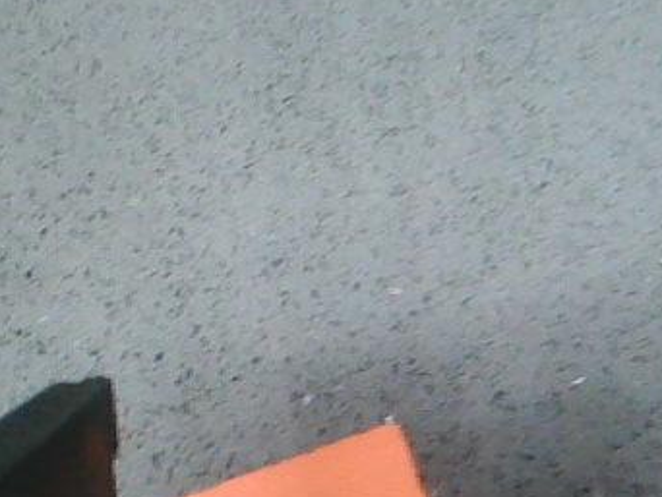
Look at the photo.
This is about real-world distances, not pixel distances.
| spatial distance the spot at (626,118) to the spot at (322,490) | 181 millimeters |
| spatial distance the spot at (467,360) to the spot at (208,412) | 73 millimeters |
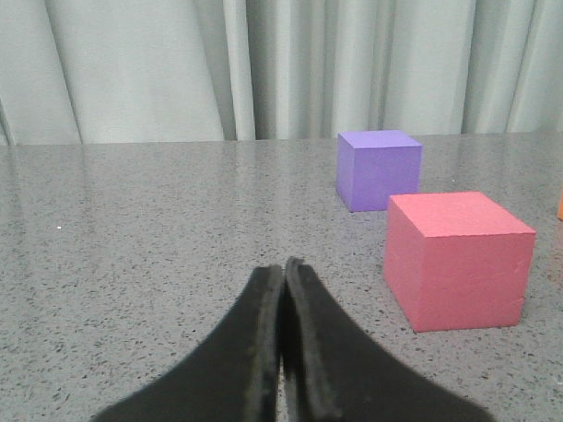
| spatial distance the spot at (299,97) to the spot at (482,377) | 507 millimeters |
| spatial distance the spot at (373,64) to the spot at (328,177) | 246 millimeters |
